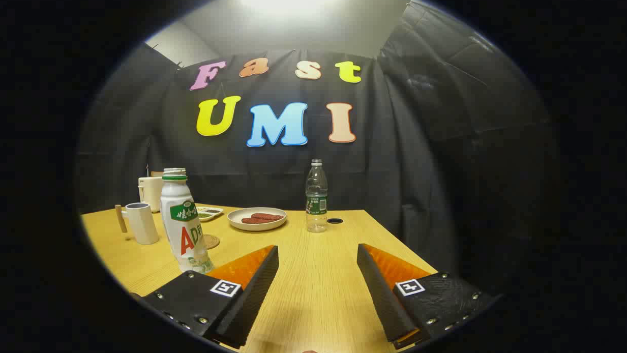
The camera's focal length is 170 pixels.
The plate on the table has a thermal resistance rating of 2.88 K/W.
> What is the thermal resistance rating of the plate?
2.88 K/W
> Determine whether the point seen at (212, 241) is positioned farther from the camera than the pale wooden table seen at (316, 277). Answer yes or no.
yes
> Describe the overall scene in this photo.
A two-jawed gripper with black and orange parts reaches over a pale wooden table holding bottles, a mug and a plate with reddish-brown food-like items on it. Behind the table hangs a dark curtain decorated with colourful cut-out letters. The wide-angle view is framed by black edges.
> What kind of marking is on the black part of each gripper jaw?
Each has a square black-and-white fiducial-style marker.
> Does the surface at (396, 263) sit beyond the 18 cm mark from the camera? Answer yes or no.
no
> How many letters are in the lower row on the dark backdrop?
Three letters
